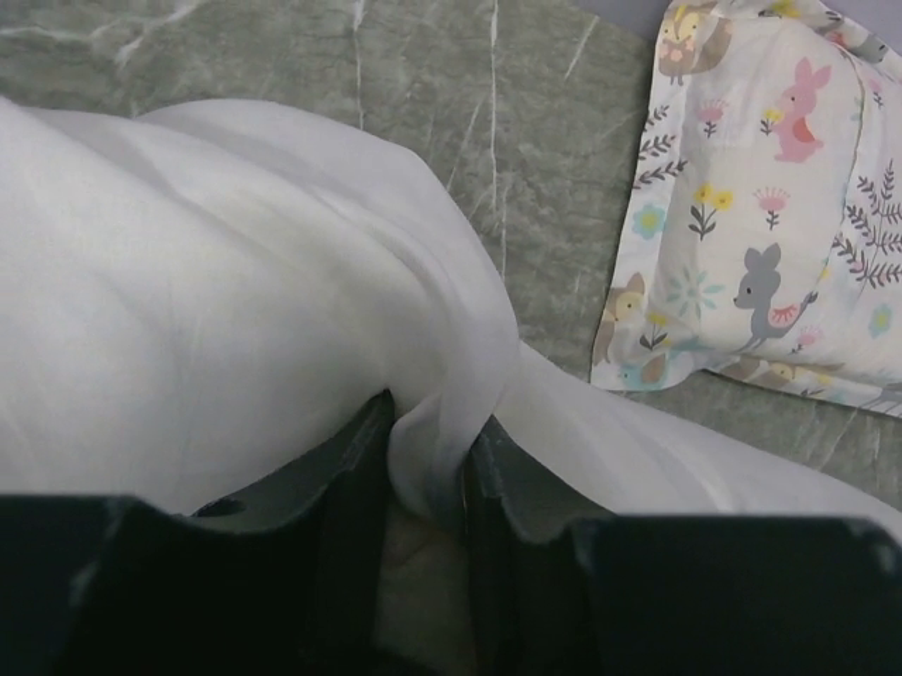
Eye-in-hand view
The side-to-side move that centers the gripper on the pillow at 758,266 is 22.1 centimetres to the right.
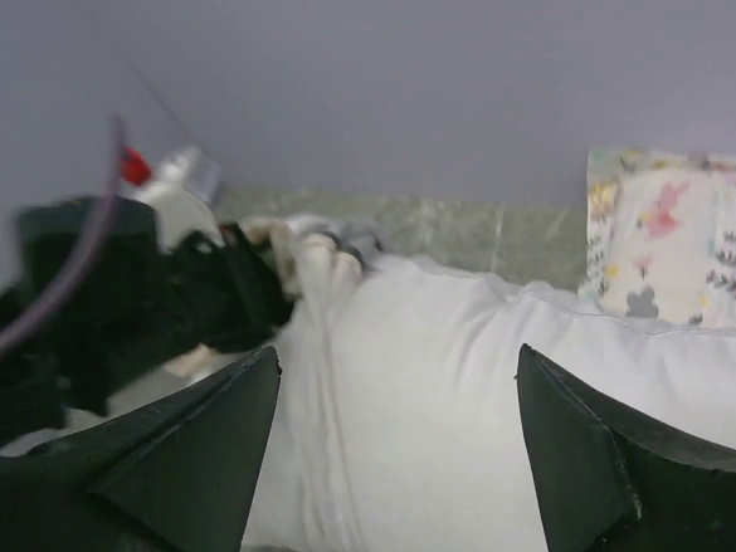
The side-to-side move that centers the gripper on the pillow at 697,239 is 28.2 centimetres to the right.
